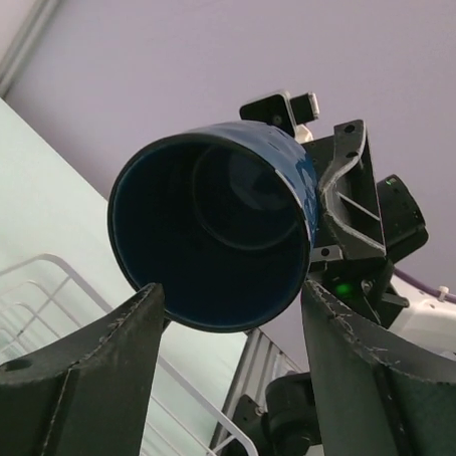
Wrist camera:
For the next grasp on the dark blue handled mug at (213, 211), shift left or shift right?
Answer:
Left
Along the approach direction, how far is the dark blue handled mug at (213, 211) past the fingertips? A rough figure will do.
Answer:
8 cm
